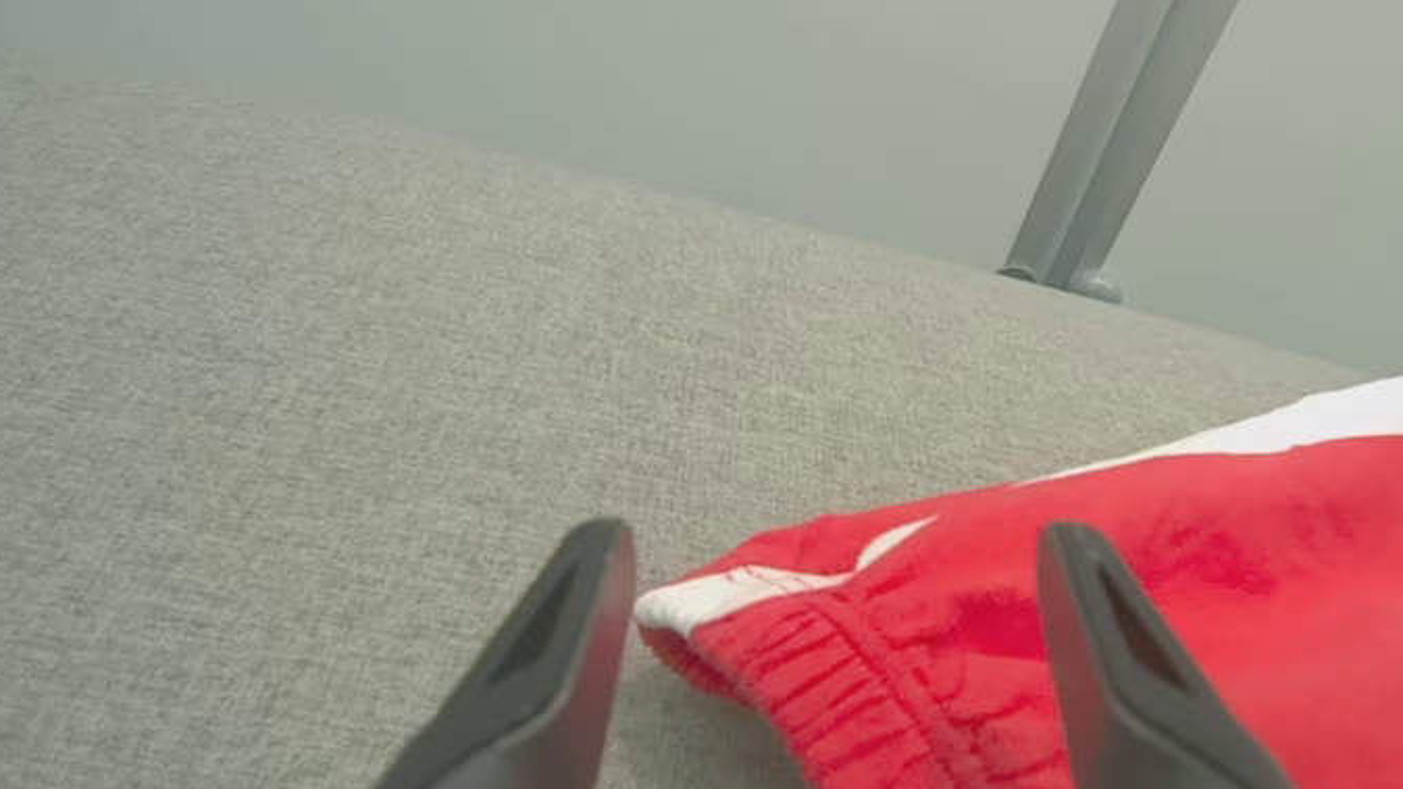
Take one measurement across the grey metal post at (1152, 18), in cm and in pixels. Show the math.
Physical span ≈ 5.8 cm
Opposite edges: (1116, 2), (1213, 45)
Span in the image = √((1213 - 1116)² + (45 - 2)²) = 106 px
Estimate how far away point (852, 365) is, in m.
0.26
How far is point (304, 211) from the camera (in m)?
0.24
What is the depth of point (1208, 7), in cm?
52.2
